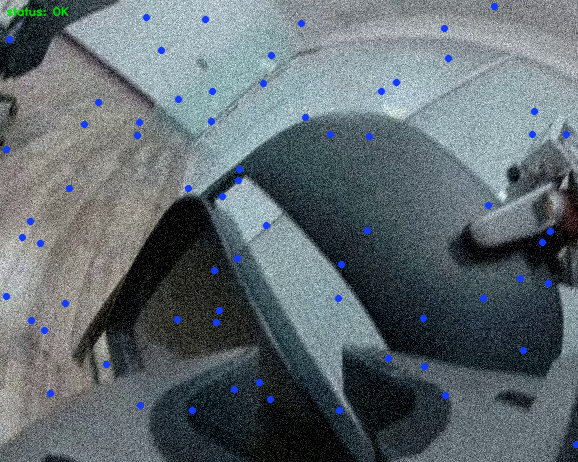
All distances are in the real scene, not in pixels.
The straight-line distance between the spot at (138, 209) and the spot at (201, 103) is 251.8 cm.
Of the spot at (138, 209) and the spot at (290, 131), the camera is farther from the spot at (138, 209).
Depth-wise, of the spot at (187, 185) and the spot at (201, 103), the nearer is the spot at (187, 185).
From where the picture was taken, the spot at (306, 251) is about 54.5 cm away.
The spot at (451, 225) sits 13.6 cm from the camera.
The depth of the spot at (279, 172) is 21.6 cm.
